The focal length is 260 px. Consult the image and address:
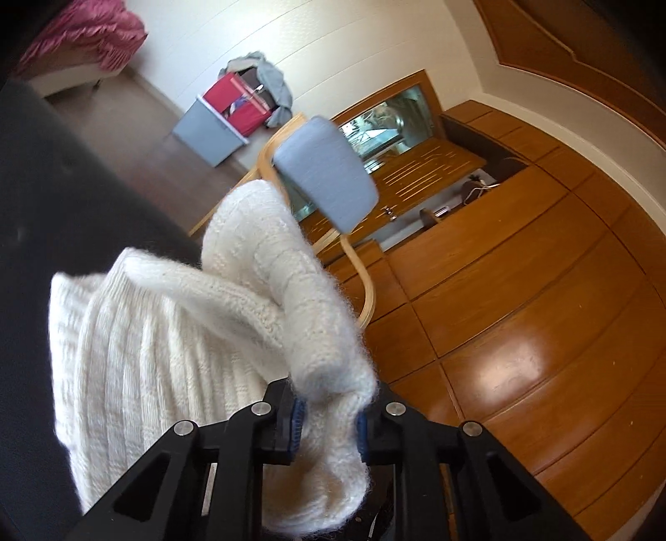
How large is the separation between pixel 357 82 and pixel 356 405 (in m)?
2.388

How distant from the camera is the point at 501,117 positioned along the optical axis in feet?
4.802

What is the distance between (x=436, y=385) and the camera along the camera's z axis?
1.045m

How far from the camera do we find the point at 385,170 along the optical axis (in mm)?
2363

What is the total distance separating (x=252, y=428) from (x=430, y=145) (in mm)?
2848

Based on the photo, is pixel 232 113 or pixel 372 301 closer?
pixel 372 301

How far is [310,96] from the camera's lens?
1659mm

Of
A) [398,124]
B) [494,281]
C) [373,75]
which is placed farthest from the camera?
[398,124]

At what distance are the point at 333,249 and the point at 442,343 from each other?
1263 millimetres

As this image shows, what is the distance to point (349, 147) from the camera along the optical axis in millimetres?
711

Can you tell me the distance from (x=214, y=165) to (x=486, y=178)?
6.960ft

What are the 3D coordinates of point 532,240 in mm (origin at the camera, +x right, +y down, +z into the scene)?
(1083, -273, 1012)

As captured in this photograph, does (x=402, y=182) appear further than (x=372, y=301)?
Yes

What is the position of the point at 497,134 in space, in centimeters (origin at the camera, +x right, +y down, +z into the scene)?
(136.5, -126.2, 142.2)

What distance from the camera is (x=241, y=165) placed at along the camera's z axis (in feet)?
6.518

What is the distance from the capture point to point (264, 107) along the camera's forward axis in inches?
53.14

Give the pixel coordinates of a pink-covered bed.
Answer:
(83, 37)

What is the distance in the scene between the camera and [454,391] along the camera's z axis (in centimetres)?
97.9

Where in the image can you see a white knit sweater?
[166,354]
